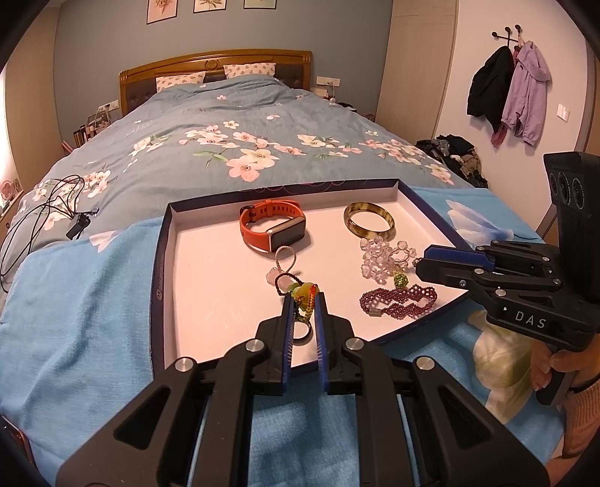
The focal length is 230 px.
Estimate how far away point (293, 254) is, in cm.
21.8
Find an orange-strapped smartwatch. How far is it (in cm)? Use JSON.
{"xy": [288, 232], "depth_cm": 21.2}
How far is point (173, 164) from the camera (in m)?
0.426
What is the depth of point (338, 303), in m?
0.184
